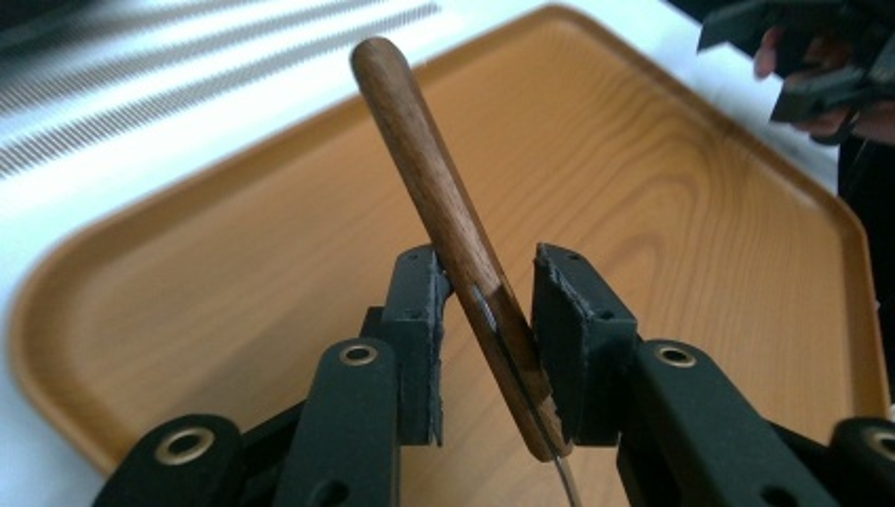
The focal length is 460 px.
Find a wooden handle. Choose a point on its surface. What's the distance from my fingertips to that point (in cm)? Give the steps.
Where the fingertips would meet: at (489, 279), depth ≈ 11.2 cm
Wooden handle: at (423, 170), depth ≈ 9.1 cm
Forward = object depth − fingertip depth = 9.1 − 11.2 = -2.1 cm
Right of the fingertips ≈ -1.5 cm
Down from the fingertips ≈ -2.3 cm
Total distance = √(forward² + right² + down²) = √((-2.1)² + (-1.5)² + (-2.3)²) = 3.5 cm
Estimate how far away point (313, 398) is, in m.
0.060
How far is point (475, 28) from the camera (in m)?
0.294
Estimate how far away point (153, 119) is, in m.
0.166
